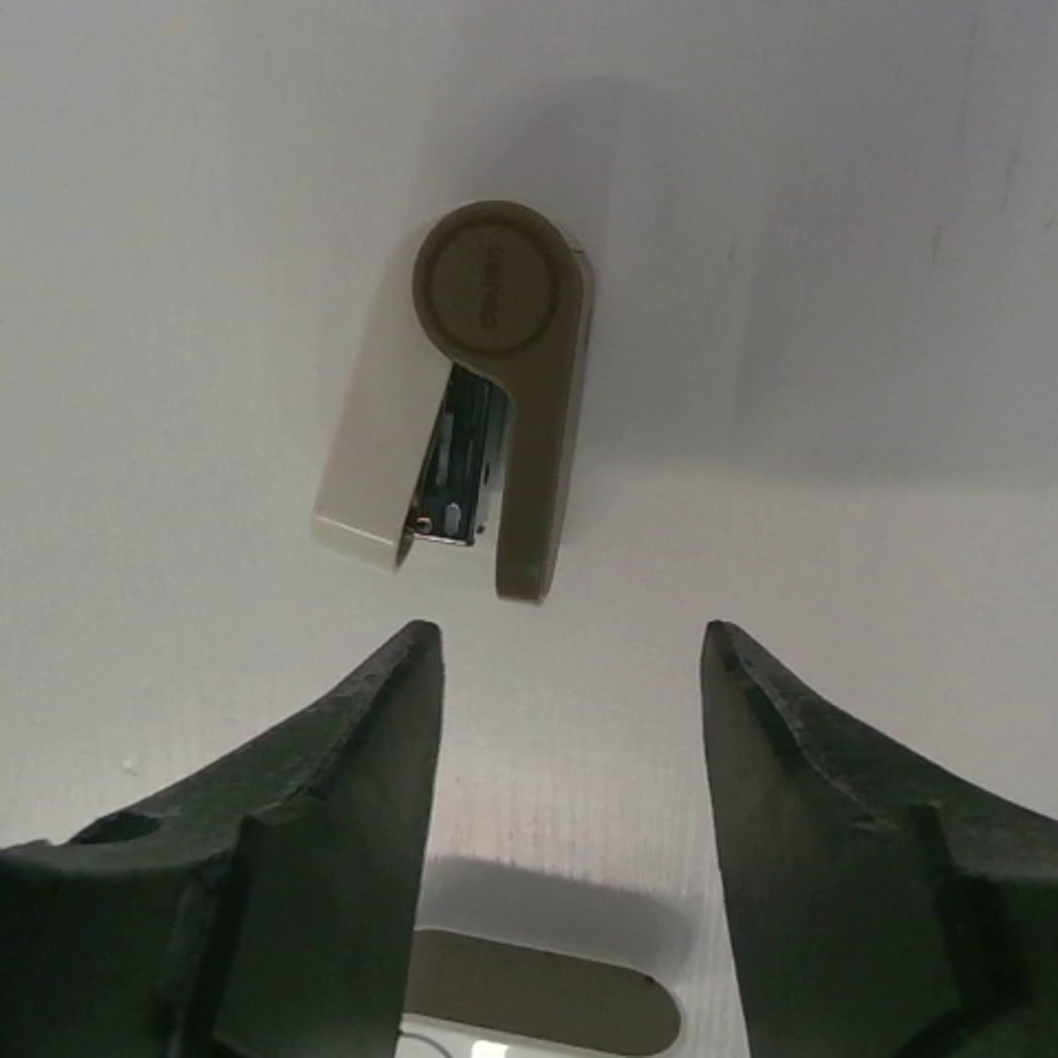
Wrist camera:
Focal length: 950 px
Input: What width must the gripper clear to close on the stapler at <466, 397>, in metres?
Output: 0.036 m
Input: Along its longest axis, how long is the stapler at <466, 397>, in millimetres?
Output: 56 mm
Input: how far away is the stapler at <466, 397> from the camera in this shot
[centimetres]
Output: 15.4 cm
